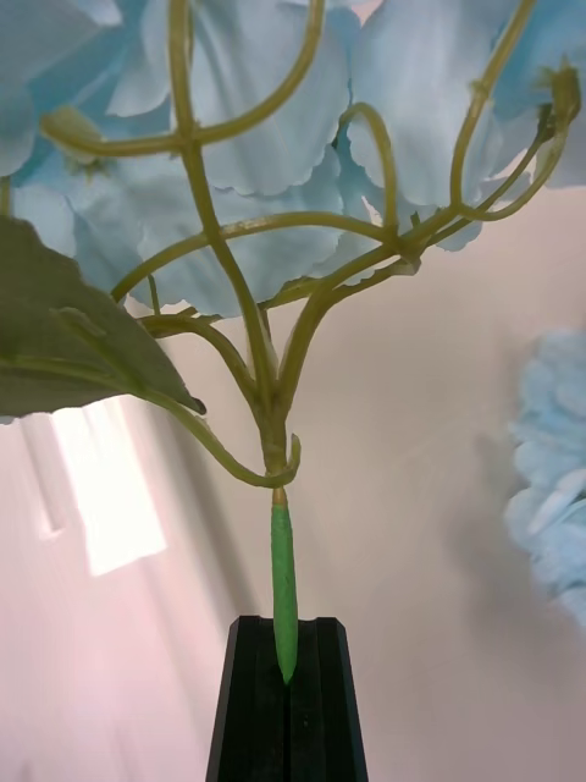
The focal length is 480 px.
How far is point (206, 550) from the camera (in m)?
0.267
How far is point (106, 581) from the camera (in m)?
0.258
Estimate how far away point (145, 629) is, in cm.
25.6
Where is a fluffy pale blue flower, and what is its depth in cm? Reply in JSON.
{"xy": [549, 430], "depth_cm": 28.8}
